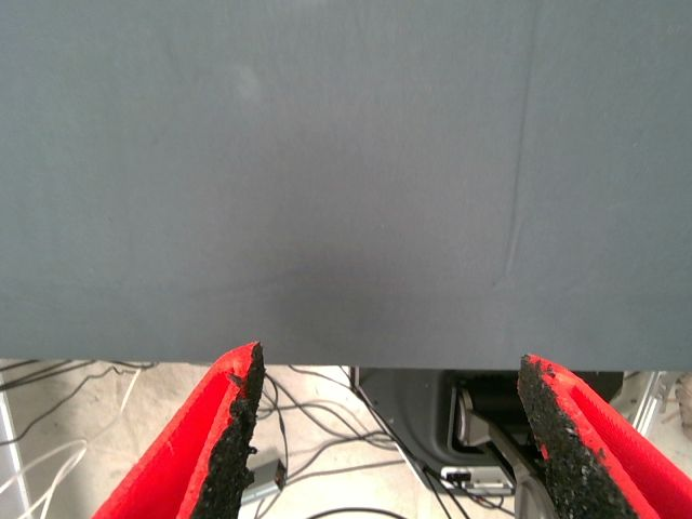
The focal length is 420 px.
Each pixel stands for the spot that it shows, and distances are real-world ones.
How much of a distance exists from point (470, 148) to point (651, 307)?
171mm

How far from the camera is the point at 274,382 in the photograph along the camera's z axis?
1293 millimetres

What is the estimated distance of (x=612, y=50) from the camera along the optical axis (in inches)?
9.65

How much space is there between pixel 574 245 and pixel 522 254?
0.04 m

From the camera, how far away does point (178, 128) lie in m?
0.26

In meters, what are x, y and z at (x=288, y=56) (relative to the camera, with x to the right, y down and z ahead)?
(-0.038, -0.121, 0.245)

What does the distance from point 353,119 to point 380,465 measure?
4.386ft

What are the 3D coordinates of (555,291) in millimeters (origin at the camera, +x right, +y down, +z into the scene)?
(138, 18, 286)

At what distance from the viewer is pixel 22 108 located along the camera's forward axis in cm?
25.1

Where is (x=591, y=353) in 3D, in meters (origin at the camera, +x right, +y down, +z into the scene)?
(0.171, 0.063, 0.299)

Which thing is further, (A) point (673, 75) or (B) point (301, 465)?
(B) point (301, 465)

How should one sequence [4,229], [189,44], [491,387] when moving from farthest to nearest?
[491,387] > [4,229] > [189,44]

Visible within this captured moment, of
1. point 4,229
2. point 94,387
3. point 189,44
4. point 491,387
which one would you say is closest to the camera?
point 189,44

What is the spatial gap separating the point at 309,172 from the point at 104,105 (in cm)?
12.9

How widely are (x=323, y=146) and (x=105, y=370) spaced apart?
4.359 feet

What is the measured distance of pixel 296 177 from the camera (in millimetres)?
264

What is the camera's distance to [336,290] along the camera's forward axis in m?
0.28

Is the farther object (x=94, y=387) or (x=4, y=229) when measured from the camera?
(x=94, y=387)

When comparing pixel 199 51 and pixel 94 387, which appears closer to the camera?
pixel 199 51

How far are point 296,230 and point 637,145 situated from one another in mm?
221

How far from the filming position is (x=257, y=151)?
10.22 inches

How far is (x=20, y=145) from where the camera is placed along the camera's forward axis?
0.26 metres

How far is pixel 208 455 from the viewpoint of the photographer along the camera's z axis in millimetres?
65
